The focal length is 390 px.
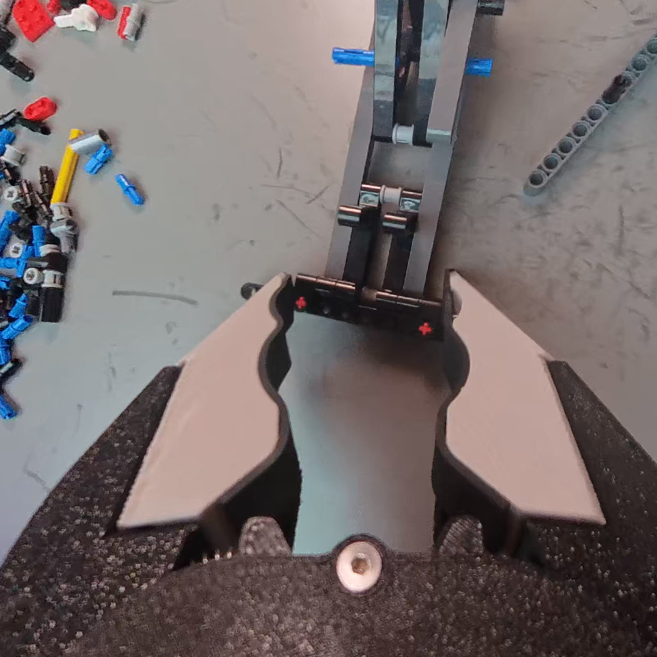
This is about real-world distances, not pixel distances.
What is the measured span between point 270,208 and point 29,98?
15.2 cm

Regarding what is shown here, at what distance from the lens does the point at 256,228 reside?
0.575 feet

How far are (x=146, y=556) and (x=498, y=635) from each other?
0.161ft

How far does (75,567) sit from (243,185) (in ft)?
0.507

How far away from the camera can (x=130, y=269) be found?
19.2cm

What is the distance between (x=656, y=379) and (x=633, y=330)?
18mm

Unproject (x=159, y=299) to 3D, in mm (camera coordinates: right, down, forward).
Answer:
(-75, -14, 186)

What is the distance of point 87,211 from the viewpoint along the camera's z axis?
0.202 m

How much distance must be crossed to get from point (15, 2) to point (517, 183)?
279 mm

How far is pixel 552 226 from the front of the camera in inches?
5.44

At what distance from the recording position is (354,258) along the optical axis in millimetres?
148

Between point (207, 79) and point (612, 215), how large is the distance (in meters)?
0.190

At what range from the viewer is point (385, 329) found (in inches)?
5.53

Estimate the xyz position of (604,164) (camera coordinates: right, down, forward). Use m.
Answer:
(0.106, -0.064, 0.134)

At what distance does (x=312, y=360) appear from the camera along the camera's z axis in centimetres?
16.2

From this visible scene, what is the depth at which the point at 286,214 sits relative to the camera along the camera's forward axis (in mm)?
172

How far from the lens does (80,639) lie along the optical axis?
52 millimetres

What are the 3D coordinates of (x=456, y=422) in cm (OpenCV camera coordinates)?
(2.6, 1.9, 7.6)
